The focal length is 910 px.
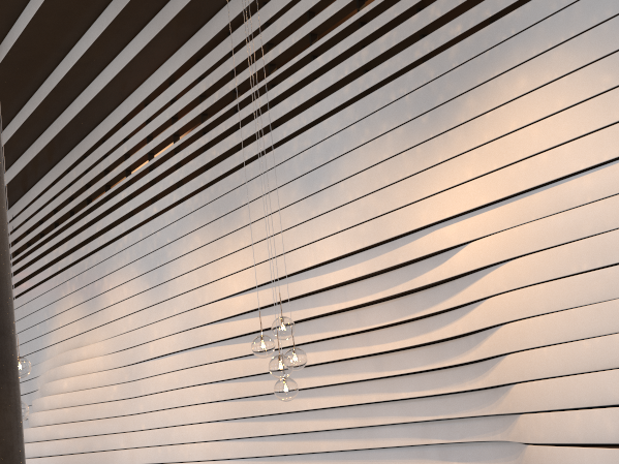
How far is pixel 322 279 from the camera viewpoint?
23.0 ft

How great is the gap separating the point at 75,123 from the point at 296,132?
4.18 metres

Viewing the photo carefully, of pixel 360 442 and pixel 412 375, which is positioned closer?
pixel 412 375

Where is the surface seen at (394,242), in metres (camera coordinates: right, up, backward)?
(0.58, -0.08, -6.36)

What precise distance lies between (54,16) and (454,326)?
5082 millimetres

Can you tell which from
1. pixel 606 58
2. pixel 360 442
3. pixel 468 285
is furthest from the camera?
pixel 360 442

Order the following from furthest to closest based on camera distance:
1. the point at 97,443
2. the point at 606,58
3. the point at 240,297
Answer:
the point at 97,443
the point at 240,297
the point at 606,58

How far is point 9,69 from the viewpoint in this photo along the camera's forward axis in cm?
980

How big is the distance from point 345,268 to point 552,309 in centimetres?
194

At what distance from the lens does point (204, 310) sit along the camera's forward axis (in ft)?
27.6

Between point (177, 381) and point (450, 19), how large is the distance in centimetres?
445

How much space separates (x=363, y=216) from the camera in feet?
21.6

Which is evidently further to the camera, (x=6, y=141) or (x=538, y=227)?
(x=6, y=141)

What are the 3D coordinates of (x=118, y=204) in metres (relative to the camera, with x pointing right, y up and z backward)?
(-2.13, 0.31, -10.12)

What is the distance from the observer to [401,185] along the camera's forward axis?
246 inches

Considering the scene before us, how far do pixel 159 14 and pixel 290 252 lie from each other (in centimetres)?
279

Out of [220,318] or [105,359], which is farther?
[105,359]

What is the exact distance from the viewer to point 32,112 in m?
10.6

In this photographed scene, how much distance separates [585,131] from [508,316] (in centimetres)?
113

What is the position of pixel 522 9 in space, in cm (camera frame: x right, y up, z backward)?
(120, 125, -550)

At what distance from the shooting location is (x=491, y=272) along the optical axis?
5.64 metres

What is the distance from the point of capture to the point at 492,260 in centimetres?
560

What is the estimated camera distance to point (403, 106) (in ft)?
20.6
